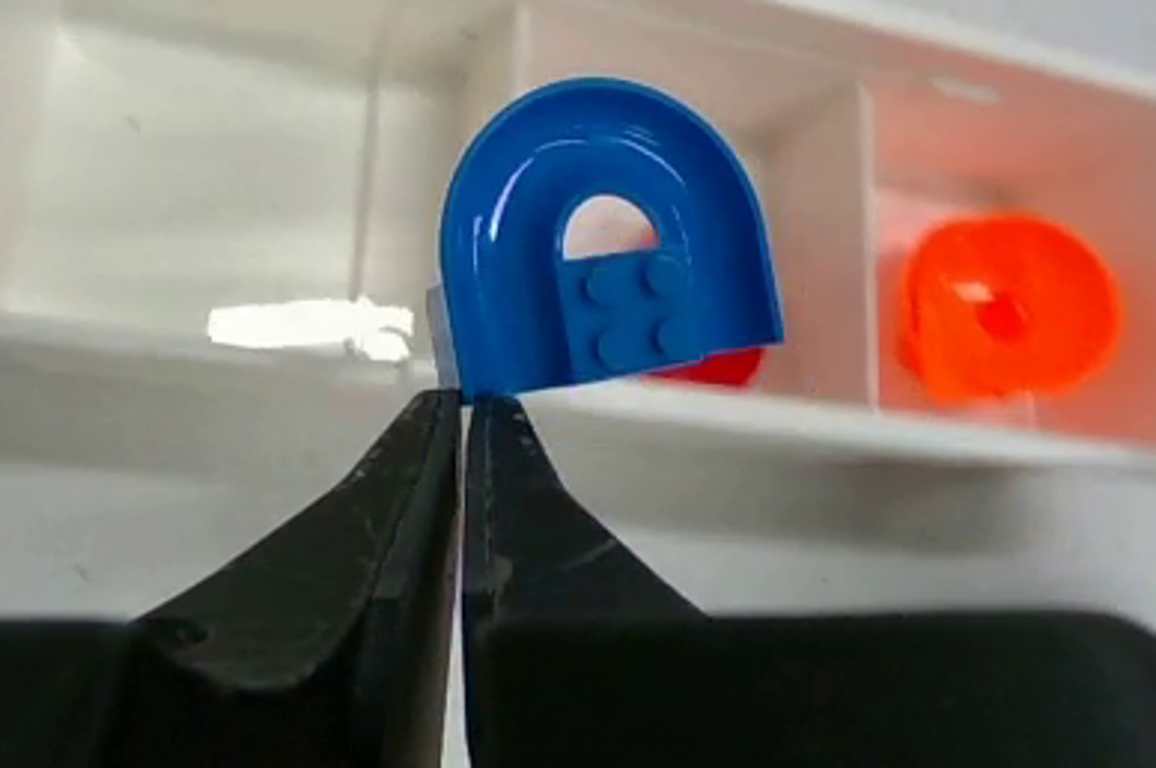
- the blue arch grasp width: 1.7 in
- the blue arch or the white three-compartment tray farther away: The white three-compartment tray
